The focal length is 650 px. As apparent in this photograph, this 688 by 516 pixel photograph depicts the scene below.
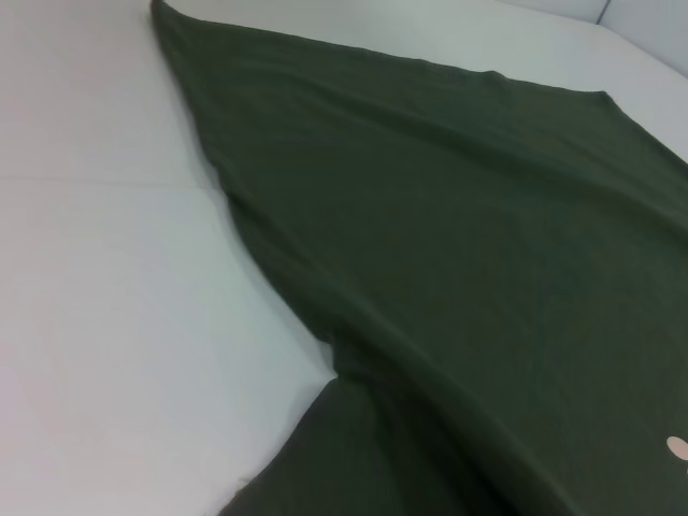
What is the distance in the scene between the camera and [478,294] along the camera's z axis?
1.205 feet

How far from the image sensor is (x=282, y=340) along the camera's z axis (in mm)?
293

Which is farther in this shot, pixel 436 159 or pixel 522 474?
pixel 436 159

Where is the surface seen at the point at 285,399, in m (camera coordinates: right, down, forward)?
(-0.021, 0.056, 0.267)

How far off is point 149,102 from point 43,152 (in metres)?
0.099

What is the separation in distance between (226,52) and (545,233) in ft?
0.952

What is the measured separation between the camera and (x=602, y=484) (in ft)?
0.914

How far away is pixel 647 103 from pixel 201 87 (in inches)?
23.21

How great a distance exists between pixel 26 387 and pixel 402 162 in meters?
0.308

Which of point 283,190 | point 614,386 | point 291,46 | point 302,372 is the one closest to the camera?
point 302,372

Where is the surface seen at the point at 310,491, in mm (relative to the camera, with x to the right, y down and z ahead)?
(-9, 82, 234)

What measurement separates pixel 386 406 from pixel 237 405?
61mm

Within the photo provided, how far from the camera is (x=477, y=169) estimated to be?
500 millimetres

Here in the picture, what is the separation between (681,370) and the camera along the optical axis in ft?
1.197

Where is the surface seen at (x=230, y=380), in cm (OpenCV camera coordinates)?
(-4.3, 4.8, 26.6)

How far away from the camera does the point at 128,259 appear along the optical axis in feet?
1.001

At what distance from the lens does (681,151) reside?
2.279 ft

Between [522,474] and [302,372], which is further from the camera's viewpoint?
[302,372]

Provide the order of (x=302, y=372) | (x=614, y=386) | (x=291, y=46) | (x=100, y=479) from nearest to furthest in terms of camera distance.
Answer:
(x=100, y=479)
(x=302, y=372)
(x=614, y=386)
(x=291, y=46)

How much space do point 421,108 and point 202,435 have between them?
0.400 m

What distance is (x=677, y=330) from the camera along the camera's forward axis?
39.7 cm

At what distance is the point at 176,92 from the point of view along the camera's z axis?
45.7 cm
